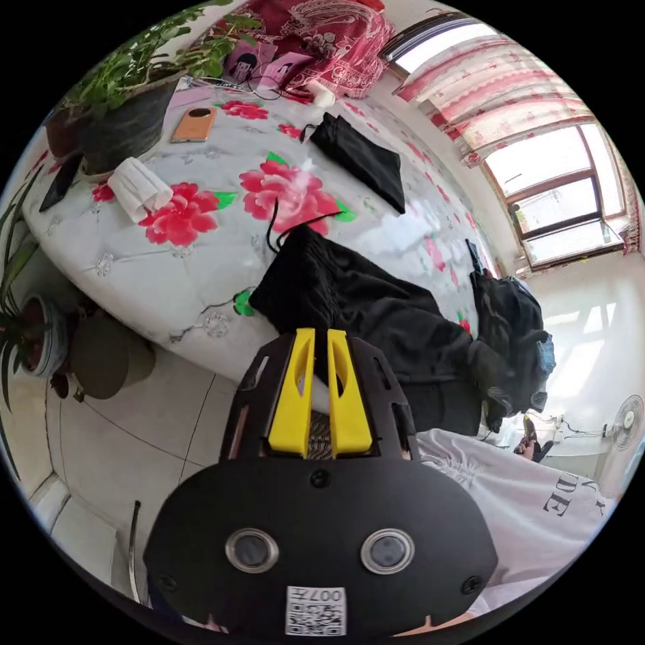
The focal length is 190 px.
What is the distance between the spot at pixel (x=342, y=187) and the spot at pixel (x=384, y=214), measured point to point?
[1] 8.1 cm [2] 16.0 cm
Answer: 2
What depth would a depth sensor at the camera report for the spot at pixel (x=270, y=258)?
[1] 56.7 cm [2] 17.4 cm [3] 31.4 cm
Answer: 3
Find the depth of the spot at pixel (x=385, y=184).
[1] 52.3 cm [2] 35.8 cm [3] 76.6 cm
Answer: 1
